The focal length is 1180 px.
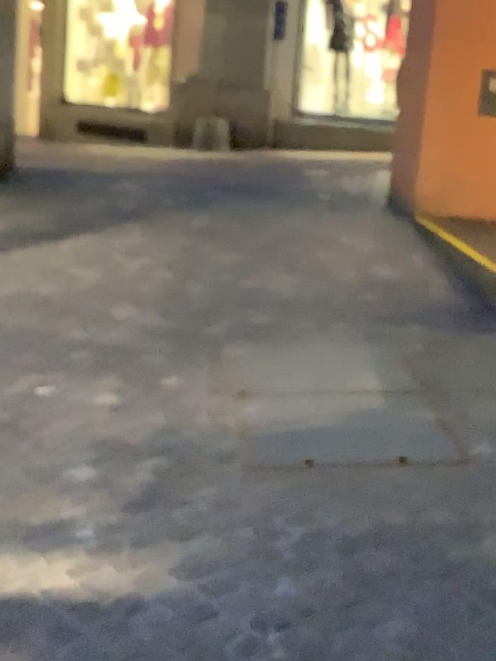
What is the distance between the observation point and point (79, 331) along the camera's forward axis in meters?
5.03

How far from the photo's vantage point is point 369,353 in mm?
4729

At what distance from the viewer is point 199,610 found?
9.05 feet

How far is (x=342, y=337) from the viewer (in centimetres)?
492

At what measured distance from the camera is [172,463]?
3.66 m

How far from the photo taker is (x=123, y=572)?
2.95 m

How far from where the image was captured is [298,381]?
4.41 m

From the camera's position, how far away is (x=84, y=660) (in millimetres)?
2546

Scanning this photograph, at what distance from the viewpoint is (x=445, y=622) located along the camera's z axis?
8.88 feet
